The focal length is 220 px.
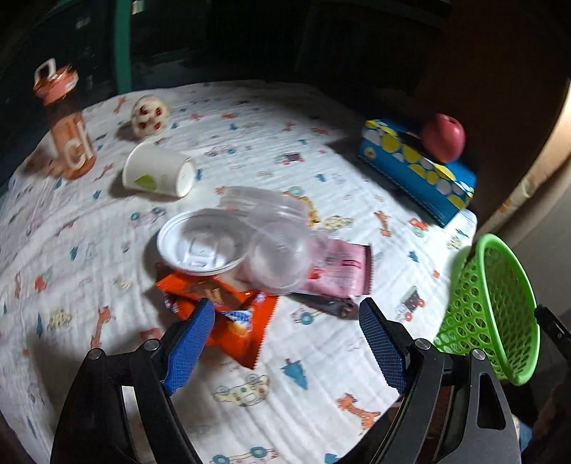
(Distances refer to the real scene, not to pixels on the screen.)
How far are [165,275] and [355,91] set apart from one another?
2.452 ft

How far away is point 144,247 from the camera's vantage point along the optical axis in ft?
0.701

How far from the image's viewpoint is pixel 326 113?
52.1 centimetres

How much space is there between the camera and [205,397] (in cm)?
14.3

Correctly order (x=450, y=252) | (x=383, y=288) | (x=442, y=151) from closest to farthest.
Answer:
(x=383, y=288) < (x=442, y=151) < (x=450, y=252)

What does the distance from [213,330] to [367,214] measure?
25.5 cm

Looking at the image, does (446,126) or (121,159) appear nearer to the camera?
(446,126)

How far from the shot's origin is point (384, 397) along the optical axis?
0.157 meters

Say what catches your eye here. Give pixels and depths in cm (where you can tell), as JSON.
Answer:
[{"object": "clear plastic cup", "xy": [275, 242]}, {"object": "orange wrapper", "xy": [228, 314], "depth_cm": 14.7}, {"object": "orange water bottle", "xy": [68, 124]}, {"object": "white lid", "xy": [203, 246], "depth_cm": 21.3}, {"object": "tipped paper cup", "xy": [161, 171], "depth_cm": 22.4}, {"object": "pink wrapper", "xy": [343, 271], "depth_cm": 21.4}]

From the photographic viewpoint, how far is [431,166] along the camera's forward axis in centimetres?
27.8

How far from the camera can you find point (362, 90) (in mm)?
558

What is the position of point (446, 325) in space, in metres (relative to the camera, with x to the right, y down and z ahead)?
(0.251, 0.128, 0.257)

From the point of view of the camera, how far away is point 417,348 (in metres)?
0.067

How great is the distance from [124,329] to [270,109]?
0.536 metres

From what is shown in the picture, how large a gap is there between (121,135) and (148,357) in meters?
0.493

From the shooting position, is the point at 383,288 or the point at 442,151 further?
the point at 442,151

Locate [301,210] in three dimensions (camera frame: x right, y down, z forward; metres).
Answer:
(0.015, -0.029, 0.198)

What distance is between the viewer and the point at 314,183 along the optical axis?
1.060 feet
